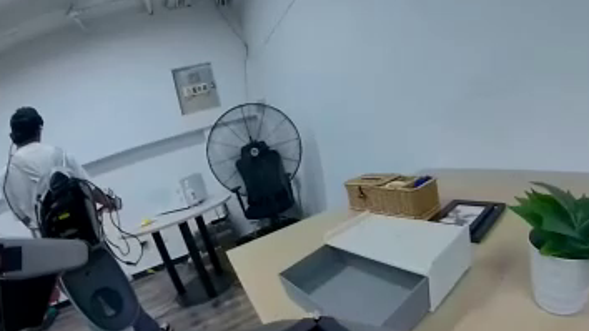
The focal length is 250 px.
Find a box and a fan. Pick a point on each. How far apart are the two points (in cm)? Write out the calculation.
Box: at (351, 266), depth ≈ 49.9 cm
Fan: at (252, 145), depth ≈ 216.8 cm
Difference in the image plane ≈ 92.1 cm
Depth difference = 216.8 − 49.9 = 166.9 cm
Distance = √(difference in the image plane² + depth difference²) = √(92.1² + 166.9²) = 190.6 cm
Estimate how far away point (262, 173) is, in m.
2.304
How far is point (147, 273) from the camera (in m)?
2.586
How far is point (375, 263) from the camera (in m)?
0.455
